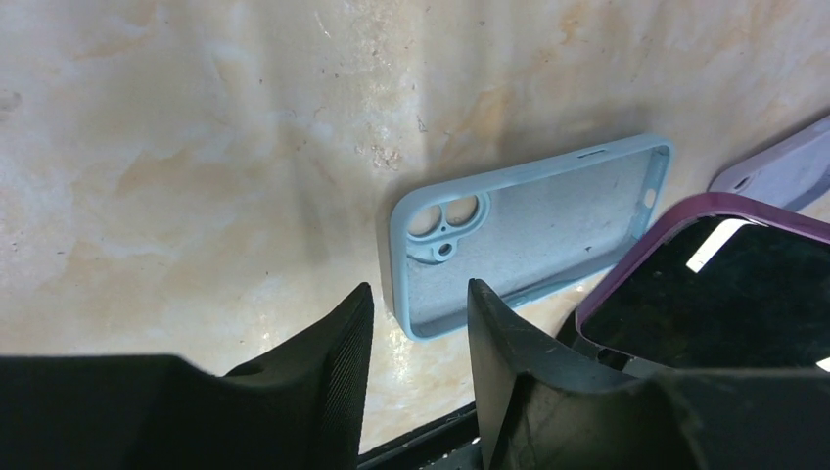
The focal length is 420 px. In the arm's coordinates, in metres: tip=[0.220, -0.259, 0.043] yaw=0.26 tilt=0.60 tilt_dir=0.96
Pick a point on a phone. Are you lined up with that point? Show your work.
Phone: pixel (710, 299)
Where the gripper would land if lowered straight down: (389, 253)
Gap right in the picture ≈ 0.062 m
Gap up in the picture ≈ 0.015 m, after correcting for the viewing angle (in raw pixels, the point is below the landing spot)
Picture right, in the arm's axes = (cos(yaw), sin(yaw)) = (cos(0.26), sin(0.26)) = (0.966, 0.257)
Picture up, in the arm's axes = (-sin(yaw), cos(yaw)) = (-0.257, 0.966)
Move = gap right * picture right + gap up * picture up = 0.062 * (0.966, 0.257) + 0.015 * (-0.257, 0.966) = (0.056, 0.030) m
New position = tip + move = (0.220, -0.259) + (0.056, 0.030) = (0.276, -0.229) m
Length of the move = sqrt(0.056^2 + 0.030^2) = 0.064 m
Lined up (within 0.02 m)? 0.064 >= 0.02, so no
